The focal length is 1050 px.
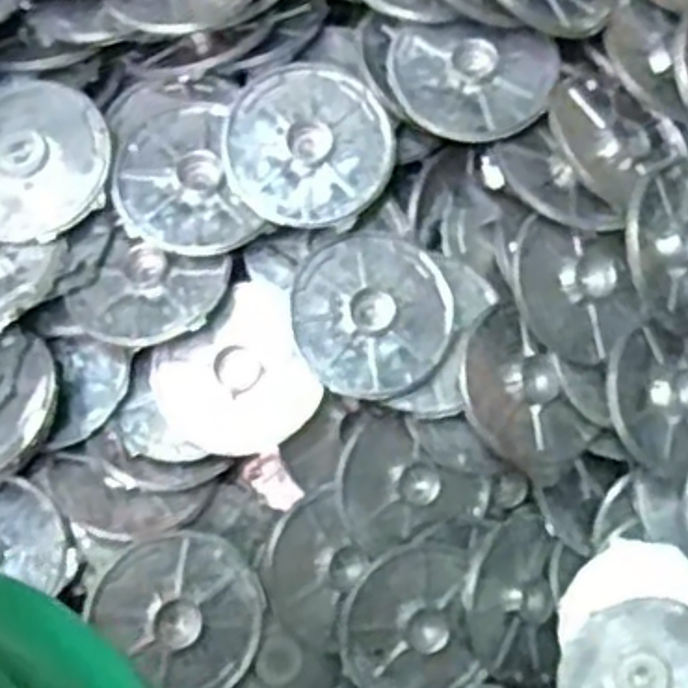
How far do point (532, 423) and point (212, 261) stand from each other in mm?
297

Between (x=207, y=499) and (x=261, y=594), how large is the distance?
91mm

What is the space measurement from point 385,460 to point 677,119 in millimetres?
390

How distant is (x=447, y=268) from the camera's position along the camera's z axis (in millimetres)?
904

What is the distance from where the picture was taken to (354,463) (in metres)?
0.907

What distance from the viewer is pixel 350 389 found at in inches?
33.57

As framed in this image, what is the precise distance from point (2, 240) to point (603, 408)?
51.1cm

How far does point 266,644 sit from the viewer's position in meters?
0.879

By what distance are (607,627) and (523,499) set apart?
14.1 cm

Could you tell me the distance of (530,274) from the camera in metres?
0.854

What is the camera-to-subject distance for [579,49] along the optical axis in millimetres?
903

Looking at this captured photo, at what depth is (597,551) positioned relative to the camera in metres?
0.909

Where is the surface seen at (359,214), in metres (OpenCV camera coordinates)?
(0.014, -0.110, 0.889)

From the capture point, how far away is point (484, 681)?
897 mm

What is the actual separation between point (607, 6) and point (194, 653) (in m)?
0.637

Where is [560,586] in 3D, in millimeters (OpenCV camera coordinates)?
(189, 211, 911)

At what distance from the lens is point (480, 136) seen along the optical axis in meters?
0.868

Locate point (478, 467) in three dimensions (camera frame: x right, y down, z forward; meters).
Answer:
(0.119, 0.108, 0.920)
